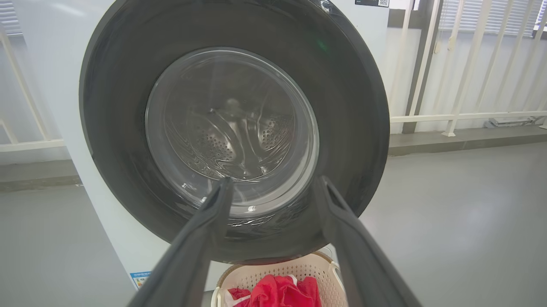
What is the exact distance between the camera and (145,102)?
338mm

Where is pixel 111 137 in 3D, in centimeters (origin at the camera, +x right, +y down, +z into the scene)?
(-25.7, -1.7, 32.6)

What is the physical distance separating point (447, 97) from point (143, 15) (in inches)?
72.45

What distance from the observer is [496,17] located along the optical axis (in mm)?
1182

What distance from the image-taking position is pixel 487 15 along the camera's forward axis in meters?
1.175

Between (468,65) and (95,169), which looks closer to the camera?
(95,169)

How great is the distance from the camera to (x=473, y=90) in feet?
4.677

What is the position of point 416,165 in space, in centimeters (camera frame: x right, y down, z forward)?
(82.3, 9.6, 118.6)

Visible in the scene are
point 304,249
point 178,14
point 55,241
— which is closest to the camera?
point 178,14

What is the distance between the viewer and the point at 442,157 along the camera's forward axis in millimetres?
1271

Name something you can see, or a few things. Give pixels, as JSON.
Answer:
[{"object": "door", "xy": [355, 111]}]

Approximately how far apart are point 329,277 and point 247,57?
1.654 feet

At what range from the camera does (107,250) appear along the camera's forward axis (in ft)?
2.255

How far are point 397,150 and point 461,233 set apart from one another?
27.30 inches

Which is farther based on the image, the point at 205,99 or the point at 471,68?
the point at 471,68

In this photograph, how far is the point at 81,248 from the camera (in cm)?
69.3

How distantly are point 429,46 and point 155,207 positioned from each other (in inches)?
65.29

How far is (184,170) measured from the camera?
1.361ft
